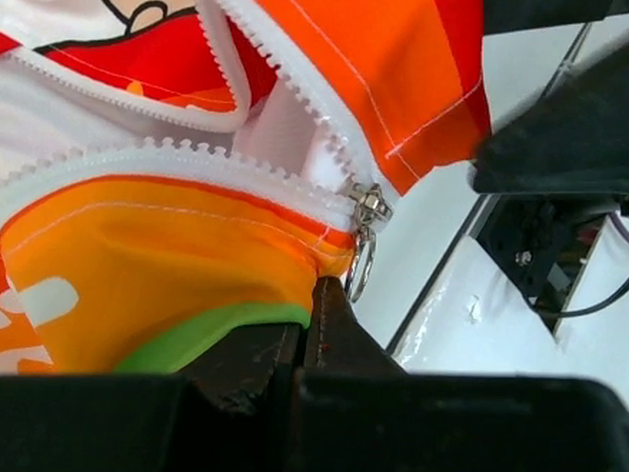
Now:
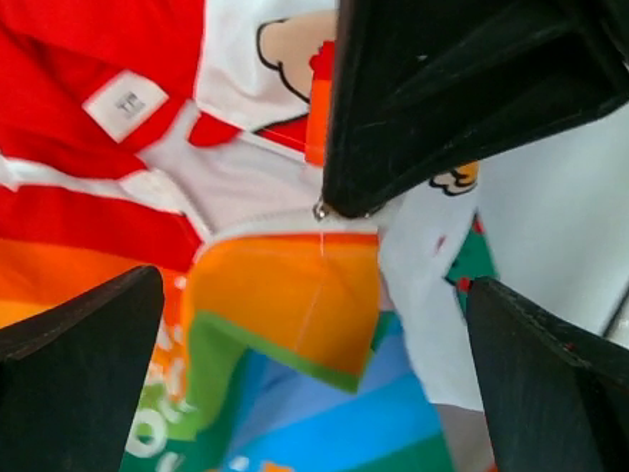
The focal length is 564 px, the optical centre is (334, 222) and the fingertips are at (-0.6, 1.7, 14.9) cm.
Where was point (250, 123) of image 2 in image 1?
[31, 37]
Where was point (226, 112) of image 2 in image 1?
out of view
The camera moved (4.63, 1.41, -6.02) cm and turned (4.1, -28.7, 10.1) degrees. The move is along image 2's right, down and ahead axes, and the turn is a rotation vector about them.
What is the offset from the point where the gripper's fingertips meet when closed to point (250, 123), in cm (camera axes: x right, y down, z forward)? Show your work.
In image 1: (31, 37)
Lens distortion: small
Without the rotation = (31, 37) rotated by (-4.1, 28.7, -10.1) degrees = (320, 126)
Parallax in x = 320 - 250 = 70 px
Pixels from centre = 320 - 334 = -14 px
Depth = (focal length * move right - pixels from centre * move ahead) / parallax = (564 * 4.63 - (-14) * (-6.02)) / 70 = (2611.32 - 84.28) / 70 = 2527.04 / 70 = 36.1 cm
Right of the camera = (x - centre x) * depth / focal length = (250 - 334) * 36.1 / 564 = -5.4 cm
Down from the camera = (y - centre y) * depth / focal length = (123 - 222) * 36.1 / 564 = -6.3 cm
Offset = (right, down, depth) - fingertips = (-5.4, -6.3, 36.1) - (-0.6, 1.7, 14.9) = (-4.8, -8.0, 21.2) cm
Is that point where the fingertips would close? no
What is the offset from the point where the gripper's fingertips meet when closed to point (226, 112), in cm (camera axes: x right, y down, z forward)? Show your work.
In image 1: out of view, so can't triangulate
Depth ~ 37.0 cm
Right of the camera = (x - centre x) * depth / focal length = (226 - 334) * 37.0 / 564 = -7.1 cm
Down from the camera = (y - centre y) * depth / focal length = (112 - 222) * 37.0 / 564 = -7.2 cm
Offset = (right, down, depth) - fingertips = (-7.1, -7.2, 37.0) - (-0.6, 1.7, 14.9) = (-6.5, -8.9, 22.1) cm
Is that point where the fingertips would close? no
